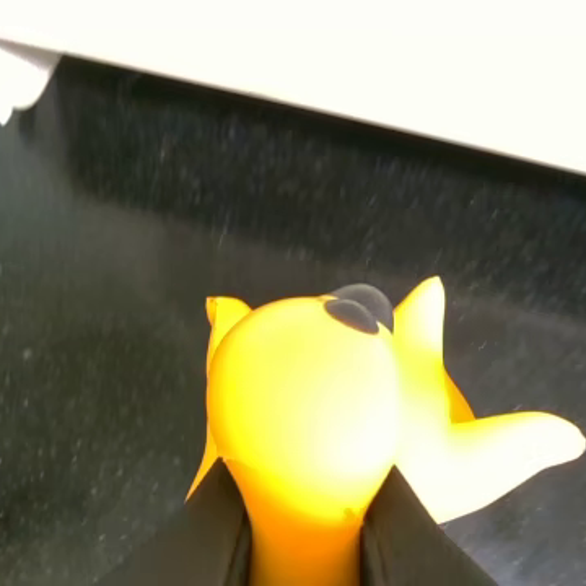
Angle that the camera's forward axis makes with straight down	21°
